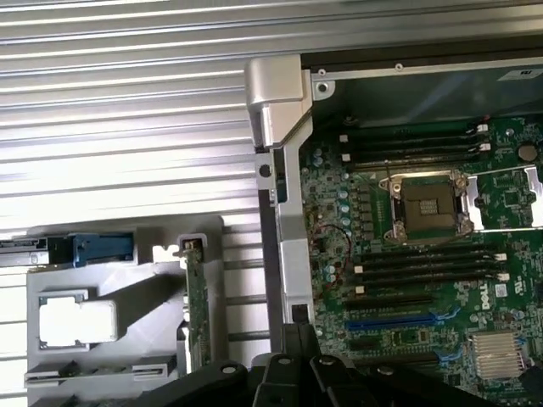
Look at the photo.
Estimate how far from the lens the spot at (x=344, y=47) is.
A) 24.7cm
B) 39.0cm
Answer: B) 39.0cm
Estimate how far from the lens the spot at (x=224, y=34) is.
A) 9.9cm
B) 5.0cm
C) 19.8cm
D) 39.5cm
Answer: D) 39.5cm
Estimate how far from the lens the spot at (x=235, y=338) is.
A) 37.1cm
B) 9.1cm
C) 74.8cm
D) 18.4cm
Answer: A) 37.1cm
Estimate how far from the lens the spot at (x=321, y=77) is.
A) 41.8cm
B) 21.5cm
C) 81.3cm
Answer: B) 21.5cm
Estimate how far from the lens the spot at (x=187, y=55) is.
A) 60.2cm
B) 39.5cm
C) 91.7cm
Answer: B) 39.5cm
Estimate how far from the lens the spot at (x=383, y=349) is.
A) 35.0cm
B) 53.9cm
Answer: A) 35.0cm
